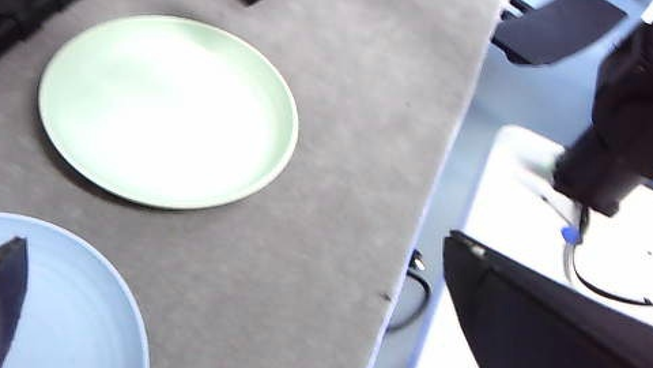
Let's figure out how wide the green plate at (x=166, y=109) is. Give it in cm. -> My estimate is 20.9 cm.
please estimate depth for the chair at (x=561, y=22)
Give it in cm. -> I'd estimate 130.9 cm.
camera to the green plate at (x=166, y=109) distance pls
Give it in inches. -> About 20.0 in from the camera.
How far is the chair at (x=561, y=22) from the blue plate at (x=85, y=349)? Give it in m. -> Around 1.269 m.
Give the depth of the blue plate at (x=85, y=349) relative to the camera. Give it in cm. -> I'd say 36.8 cm.
